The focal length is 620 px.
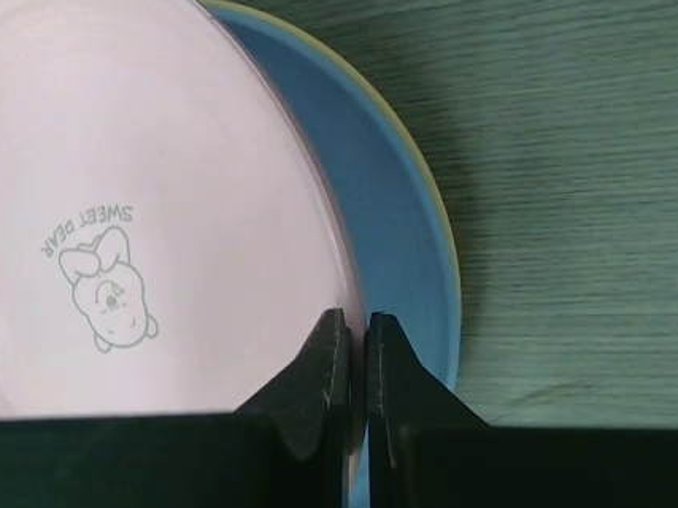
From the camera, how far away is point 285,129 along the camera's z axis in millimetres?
151

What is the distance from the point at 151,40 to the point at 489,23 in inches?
4.10

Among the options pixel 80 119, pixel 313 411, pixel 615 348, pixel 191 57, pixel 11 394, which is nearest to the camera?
pixel 313 411

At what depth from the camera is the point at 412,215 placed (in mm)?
210

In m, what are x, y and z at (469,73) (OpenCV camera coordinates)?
(0.043, -0.059, 0.202)

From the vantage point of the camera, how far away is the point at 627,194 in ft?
0.63

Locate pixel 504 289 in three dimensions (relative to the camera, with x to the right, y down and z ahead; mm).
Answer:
(57, 12, 212)

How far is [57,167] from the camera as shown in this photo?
190 millimetres

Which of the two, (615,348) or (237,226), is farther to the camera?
(615,348)

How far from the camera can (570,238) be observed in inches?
7.90

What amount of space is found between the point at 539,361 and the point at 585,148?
2.91 inches

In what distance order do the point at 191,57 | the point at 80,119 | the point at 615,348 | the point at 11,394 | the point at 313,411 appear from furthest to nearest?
1. the point at 11,394
2. the point at 615,348
3. the point at 80,119
4. the point at 191,57
5. the point at 313,411

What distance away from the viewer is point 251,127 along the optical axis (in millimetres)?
156

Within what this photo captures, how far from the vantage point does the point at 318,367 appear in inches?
4.16

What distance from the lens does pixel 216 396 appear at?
18.4cm

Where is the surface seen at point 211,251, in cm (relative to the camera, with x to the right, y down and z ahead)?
(-3.5, -0.1, 17.4)

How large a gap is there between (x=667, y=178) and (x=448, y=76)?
7.7 centimetres

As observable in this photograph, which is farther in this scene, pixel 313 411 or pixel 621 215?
pixel 621 215

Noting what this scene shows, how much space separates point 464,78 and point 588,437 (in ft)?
0.60

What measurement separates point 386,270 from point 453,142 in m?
0.05

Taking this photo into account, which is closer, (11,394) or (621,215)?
(621,215)

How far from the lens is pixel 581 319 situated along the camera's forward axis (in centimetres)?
20.5

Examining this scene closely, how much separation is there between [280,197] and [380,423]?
0.276 ft
